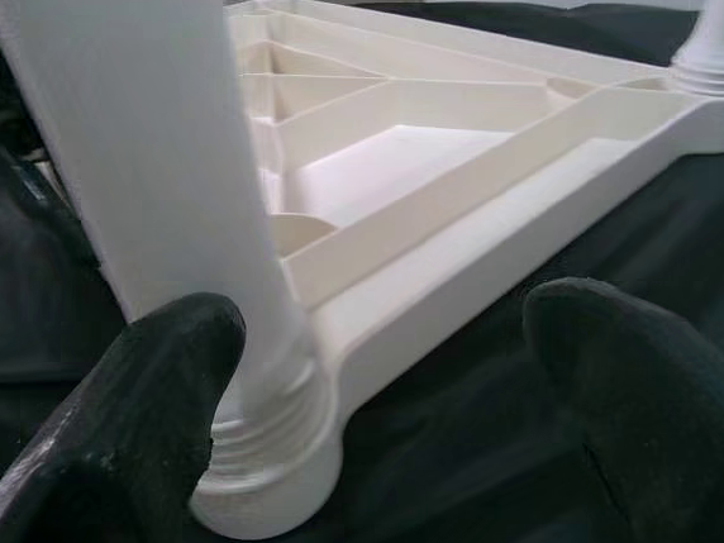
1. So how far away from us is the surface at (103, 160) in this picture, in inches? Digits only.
3.3
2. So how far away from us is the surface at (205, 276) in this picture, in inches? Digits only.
3.9
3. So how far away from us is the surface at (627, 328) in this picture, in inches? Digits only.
2.9
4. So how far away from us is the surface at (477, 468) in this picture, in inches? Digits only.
5.7
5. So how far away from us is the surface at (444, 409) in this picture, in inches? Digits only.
6.2
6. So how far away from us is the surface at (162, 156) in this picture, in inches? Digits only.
3.4
